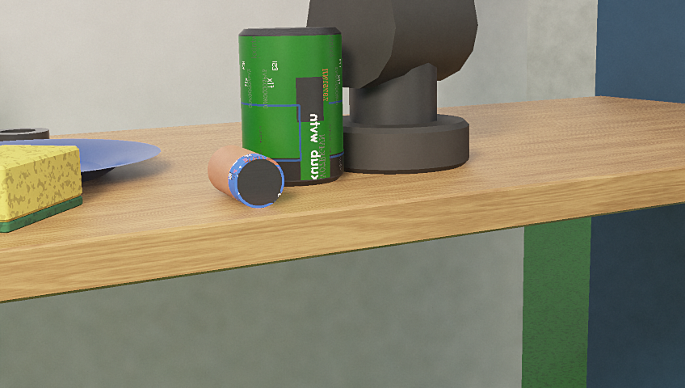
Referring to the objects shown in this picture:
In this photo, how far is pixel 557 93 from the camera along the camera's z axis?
391.0cm

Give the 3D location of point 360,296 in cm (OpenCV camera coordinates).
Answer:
(2.7, 15.3, 145.1)

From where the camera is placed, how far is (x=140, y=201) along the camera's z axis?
639mm

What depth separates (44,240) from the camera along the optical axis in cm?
53.2

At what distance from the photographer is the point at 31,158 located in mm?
575

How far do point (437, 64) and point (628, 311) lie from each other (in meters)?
0.735

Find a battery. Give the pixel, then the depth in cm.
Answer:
[245,176], 60.2 cm

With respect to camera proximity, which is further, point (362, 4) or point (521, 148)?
point (521, 148)

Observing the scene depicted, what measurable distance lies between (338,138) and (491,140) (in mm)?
261

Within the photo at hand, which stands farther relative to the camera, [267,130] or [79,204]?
[267,130]

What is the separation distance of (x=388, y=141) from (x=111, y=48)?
61.2 centimetres

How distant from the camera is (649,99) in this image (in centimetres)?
128.6

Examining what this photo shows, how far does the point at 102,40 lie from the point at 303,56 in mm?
619

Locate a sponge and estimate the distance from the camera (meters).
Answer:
[37, 183], 0.578 meters

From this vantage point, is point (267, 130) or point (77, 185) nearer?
point (77, 185)

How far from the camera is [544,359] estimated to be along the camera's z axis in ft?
6.881

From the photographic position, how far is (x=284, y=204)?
61.9 centimetres

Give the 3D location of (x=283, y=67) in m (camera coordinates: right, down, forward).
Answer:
(-0.041, -0.087, 0.666)

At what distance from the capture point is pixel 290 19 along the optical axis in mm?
1329
